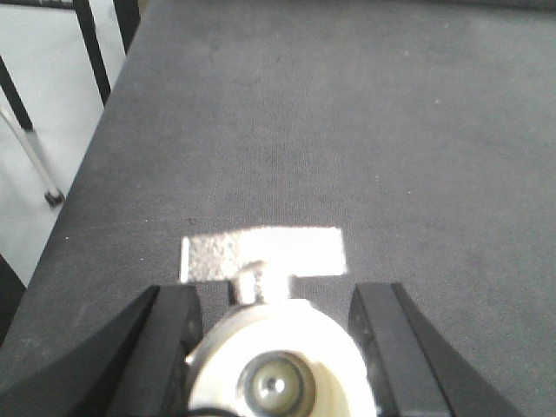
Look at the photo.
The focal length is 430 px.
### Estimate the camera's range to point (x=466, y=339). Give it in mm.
Close to 374 millimeters.

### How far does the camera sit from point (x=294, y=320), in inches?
Estimated at 3.8 inches.

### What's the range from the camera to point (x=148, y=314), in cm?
Depth: 9.8 centimeters.

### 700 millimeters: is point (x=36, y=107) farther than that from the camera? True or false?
true

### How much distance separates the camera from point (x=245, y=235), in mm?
Maybe 437 millimeters.

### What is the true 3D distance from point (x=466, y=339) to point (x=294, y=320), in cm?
My estimate is 33.7 centimeters.

